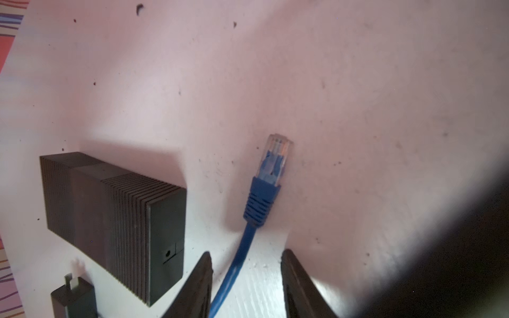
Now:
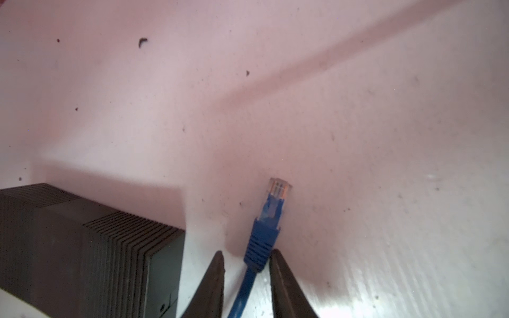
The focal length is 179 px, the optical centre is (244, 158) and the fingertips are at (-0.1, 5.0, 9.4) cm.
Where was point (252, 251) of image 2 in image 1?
[251, 208]
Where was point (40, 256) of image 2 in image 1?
[76, 207]
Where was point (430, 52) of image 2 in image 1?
out of view
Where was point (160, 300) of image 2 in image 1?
[165, 247]
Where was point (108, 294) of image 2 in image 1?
[123, 238]
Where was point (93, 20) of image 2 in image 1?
out of view
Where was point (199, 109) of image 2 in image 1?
[192, 70]
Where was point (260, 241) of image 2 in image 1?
[258, 198]
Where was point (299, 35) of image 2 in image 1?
out of view
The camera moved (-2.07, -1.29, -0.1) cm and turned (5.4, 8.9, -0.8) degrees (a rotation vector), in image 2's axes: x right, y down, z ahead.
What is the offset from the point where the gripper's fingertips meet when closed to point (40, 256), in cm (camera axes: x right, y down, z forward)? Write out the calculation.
In image 1: (76, 207)
Lens distortion: small
Without the rotation = (76, 207) rotated by (-5.4, -8.9, 0.8) degrees = (5, 234)
Parallax in x = 5 - 40 = -35 px
Pixels from centre = 5 - 244 = -239 px
Depth = (focal length × move right - pixels from centre × move ahead) / parallax = (179 × (-2.07) - (-239) × (-0.1)) / (-35) = (-370.53 - 23.9) / (-35) = -394.43 / (-35) = 11.3 cm
Right of the camera ≈ -13.0 cm
Down from the camera ≈ 5.9 cm
Offset = (right, down, depth) - fingertips = (-13.0, 5.9, 11.3) - (-0.1, 5.0, 9.4) = (-12.9, 0.9, 1.9) cm
Between the fingers? no
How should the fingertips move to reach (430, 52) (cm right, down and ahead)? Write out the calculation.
In image 1: out of view, so can't triangulate
Depth ≈ 7.5 cm
Right of the camera ≈ 7.8 cm
Down from the camera ≈ -4.2 cm
Offset = (right, down, depth) - fingertips = (7.8, -4.2, 7.5) - (-0.1, 5.0, 9.4) = (7.9, -9.2, -1.9) cm
Between the fingers? no
